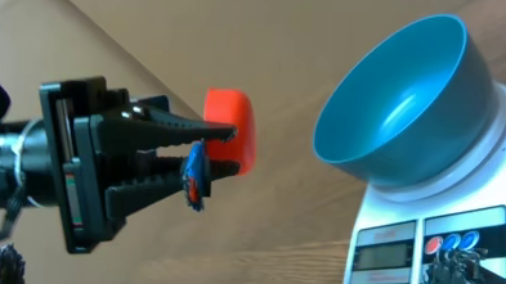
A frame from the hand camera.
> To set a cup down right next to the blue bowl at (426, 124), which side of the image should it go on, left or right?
Right.
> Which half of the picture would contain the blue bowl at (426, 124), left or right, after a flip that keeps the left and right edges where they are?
Right.
